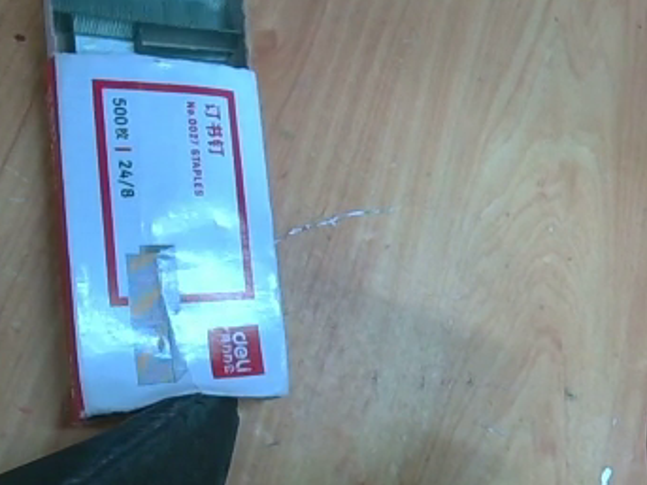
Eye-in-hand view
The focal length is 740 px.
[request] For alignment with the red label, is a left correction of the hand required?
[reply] yep
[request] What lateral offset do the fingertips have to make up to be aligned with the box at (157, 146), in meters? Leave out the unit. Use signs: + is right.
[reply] -0.053
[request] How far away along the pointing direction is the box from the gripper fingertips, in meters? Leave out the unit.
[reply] 0.032
